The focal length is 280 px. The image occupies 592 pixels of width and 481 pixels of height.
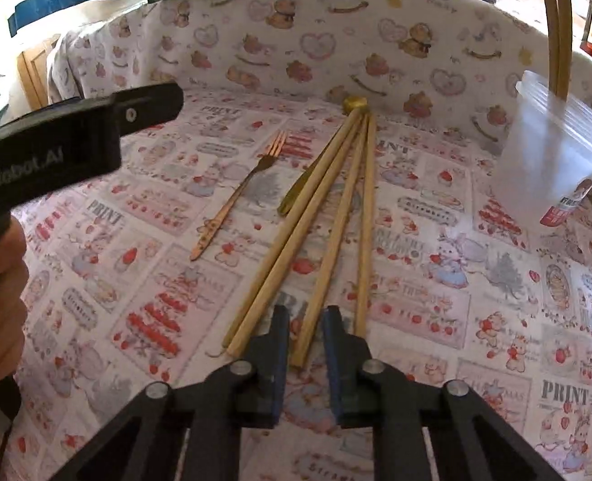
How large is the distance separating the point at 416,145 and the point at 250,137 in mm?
147

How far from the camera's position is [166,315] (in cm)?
13.2

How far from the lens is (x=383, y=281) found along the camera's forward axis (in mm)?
141

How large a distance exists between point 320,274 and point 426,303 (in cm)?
5.9

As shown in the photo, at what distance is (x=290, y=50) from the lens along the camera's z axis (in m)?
0.24

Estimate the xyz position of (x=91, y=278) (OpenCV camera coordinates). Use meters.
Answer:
(-0.136, 0.025, 0.146)

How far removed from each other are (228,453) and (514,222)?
22.5 centimetres

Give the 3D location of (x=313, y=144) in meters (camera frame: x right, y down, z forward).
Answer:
(0.014, -0.080, 0.221)

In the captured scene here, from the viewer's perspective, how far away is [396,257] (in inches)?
5.93

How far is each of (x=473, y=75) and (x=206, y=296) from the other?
0.934 ft

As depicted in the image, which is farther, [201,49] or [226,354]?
[201,49]

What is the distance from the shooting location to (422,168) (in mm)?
200

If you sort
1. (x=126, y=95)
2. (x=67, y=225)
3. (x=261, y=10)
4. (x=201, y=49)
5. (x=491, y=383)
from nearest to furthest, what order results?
(x=126, y=95) → (x=491, y=383) → (x=67, y=225) → (x=261, y=10) → (x=201, y=49)

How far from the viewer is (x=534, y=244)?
15.1 centimetres

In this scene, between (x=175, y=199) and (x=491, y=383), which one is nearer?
(x=491, y=383)

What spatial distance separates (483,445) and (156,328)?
14.7 cm

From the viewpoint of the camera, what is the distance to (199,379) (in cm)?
11.2

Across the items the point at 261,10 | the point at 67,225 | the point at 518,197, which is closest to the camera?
the point at 518,197

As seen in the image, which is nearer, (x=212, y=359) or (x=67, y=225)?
(x=212, y=359)

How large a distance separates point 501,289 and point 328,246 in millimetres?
111

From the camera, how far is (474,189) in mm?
186

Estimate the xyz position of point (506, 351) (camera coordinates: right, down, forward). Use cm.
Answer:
(11.3, 6.0, 11.0)

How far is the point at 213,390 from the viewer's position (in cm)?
6.4
